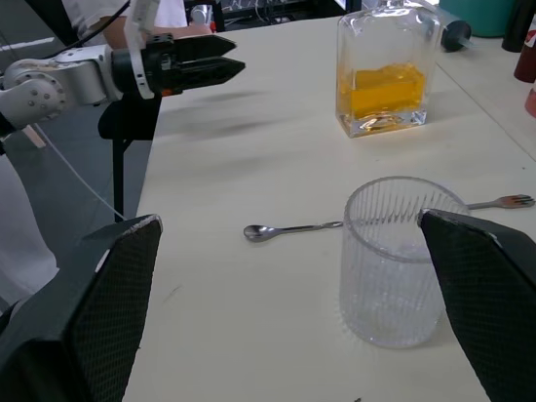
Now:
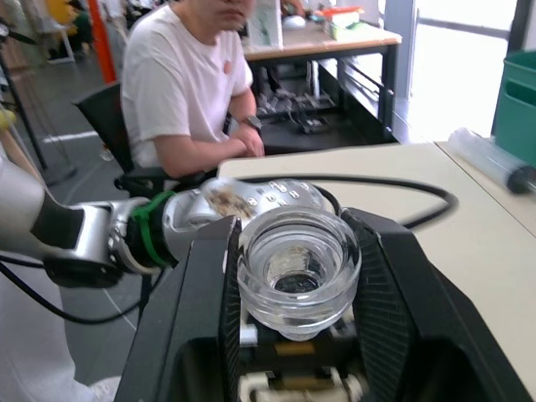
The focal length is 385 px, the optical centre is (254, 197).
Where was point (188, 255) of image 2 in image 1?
on the gripper
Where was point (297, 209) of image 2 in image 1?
moved
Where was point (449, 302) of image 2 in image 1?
on the gripper
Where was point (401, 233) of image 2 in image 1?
on the gripper
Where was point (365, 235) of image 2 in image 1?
on the gripper
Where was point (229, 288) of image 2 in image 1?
on the gripper
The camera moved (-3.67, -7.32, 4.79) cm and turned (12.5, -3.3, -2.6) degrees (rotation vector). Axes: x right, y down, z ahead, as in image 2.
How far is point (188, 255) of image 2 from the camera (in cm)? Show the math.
In image 1: it moves with the camera, so can't triangulate
Depth ≈ 7.9 cm
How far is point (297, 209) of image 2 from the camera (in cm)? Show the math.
In image 1: it moved, so can't triangulate
Depth ≈ 9.6 cm
